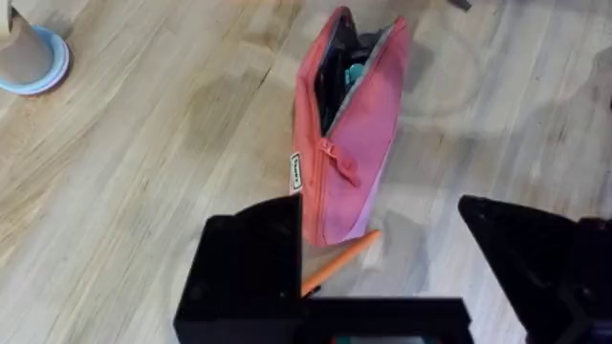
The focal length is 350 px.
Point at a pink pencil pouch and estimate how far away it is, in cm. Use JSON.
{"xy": [361, 114], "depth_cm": 31.3}
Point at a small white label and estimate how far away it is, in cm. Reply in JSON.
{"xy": [294, 185], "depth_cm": 33.8}
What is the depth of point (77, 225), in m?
0.352
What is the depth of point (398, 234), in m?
0.364
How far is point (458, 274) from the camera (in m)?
0.358
